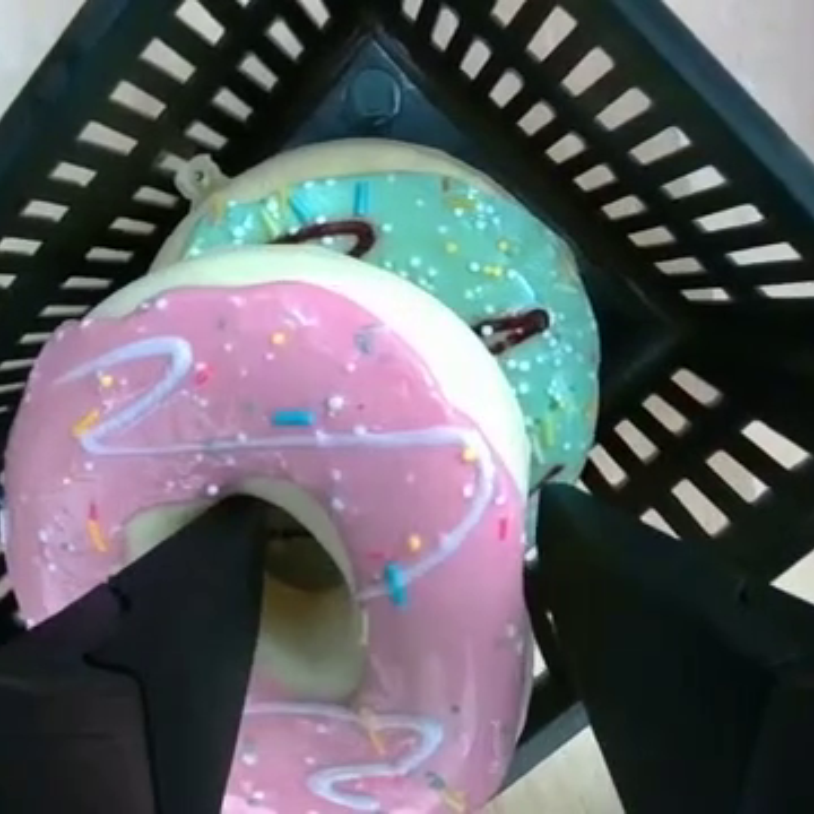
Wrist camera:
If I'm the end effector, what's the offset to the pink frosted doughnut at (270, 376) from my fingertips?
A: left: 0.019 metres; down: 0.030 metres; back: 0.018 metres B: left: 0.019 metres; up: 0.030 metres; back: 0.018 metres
B
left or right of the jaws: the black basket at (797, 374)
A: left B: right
B
